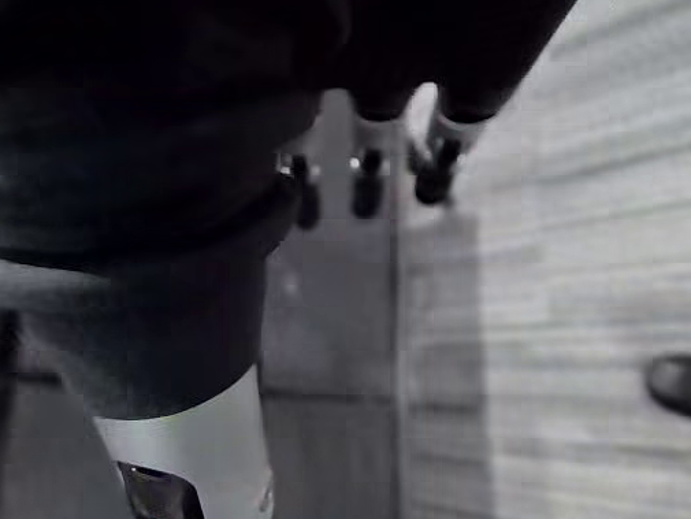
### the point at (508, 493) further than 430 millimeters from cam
yes

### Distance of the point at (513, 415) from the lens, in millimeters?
600 millimeters

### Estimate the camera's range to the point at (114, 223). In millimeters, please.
54 millimeters

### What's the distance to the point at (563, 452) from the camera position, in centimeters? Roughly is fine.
55 centimeters

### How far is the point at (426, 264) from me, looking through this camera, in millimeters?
751 millimeters

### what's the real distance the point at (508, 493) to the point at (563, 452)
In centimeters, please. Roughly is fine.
10 centimeters

